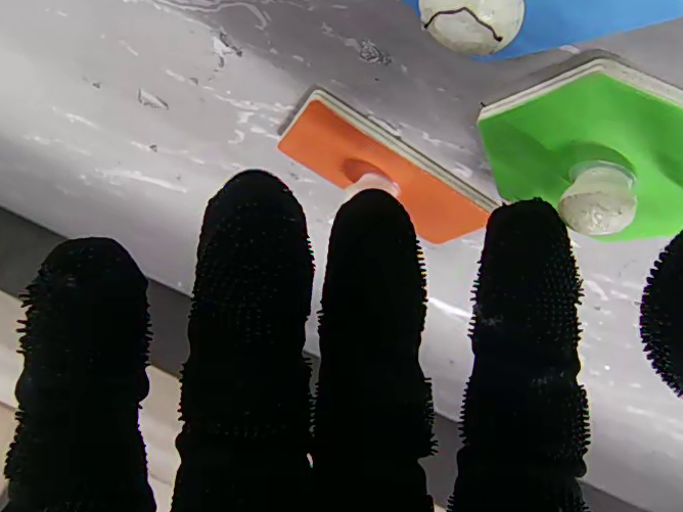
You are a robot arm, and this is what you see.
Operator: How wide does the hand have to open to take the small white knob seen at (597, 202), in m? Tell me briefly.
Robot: 0.012m wide.
